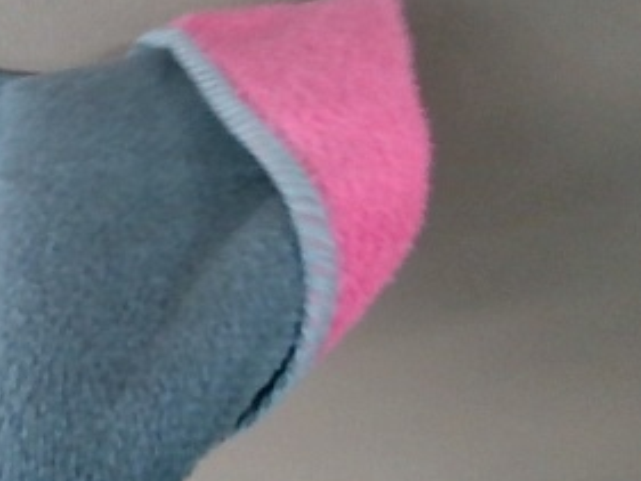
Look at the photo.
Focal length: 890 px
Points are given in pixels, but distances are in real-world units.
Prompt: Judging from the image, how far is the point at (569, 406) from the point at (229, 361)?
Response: 211 mm

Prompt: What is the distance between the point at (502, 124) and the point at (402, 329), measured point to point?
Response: 74 mm

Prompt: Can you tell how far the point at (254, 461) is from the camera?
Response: 317 mm

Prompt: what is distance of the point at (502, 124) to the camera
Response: 278 mm

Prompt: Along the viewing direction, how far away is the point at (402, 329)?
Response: 302 mm

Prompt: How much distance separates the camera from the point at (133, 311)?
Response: 135 mm

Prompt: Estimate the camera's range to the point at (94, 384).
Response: 126 mm

